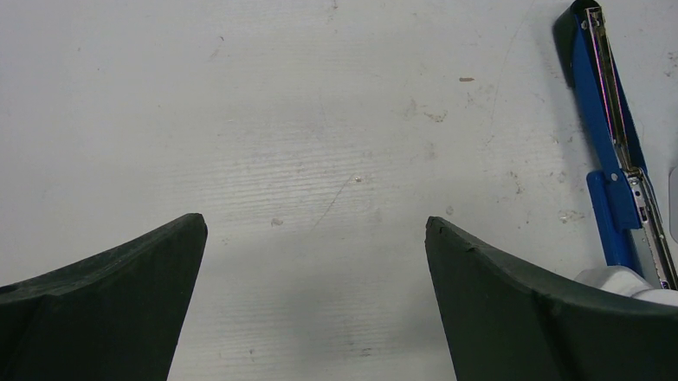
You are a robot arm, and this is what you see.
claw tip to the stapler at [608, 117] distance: 269 mm
